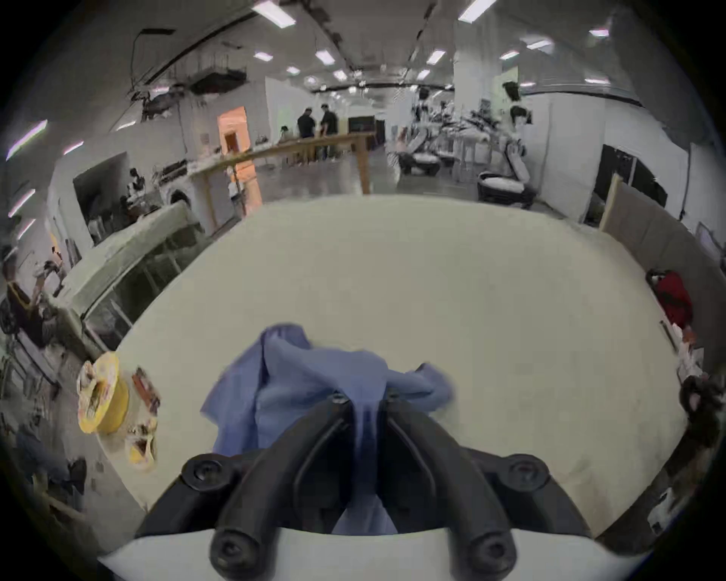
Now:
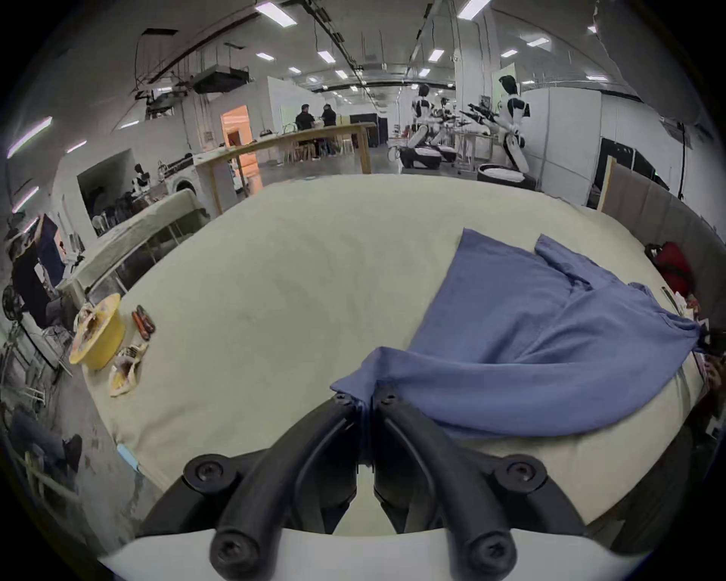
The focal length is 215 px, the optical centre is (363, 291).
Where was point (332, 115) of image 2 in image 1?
[332, 119]
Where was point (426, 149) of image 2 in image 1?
[425, 155]
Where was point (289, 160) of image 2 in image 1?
[286, 164]
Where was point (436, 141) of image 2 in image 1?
[434, 146]
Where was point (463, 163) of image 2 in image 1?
[461, 168]
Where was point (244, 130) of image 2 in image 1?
[241, 132]
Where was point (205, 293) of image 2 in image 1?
[206, 360]
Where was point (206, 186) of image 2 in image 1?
[201, 196]
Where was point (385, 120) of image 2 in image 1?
[382, 122]
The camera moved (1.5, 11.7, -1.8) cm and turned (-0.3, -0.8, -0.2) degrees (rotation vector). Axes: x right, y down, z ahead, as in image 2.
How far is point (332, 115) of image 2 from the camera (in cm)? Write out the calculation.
In image 1: (332, 119)
Lens distortion: too large to triangulate
Estimated depth ~ 436.5 cm
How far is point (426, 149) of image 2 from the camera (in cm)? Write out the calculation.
In image 1: (425, 155)
Lens distortion: too large to triangulate
Estimated depth ~ 299.6 cm
